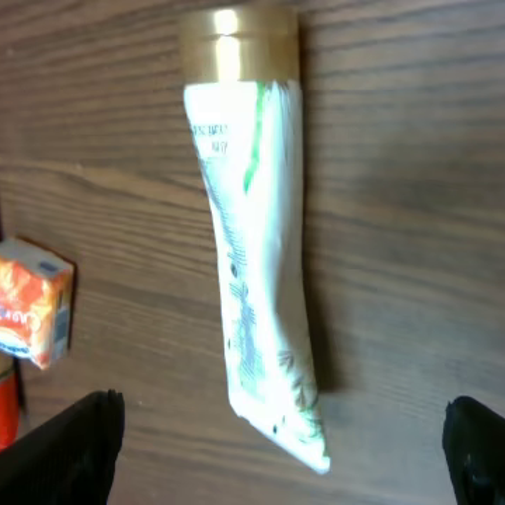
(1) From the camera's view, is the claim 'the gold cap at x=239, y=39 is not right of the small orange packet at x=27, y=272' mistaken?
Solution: Yes.
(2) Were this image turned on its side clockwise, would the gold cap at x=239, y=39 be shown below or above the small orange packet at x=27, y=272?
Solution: Below.
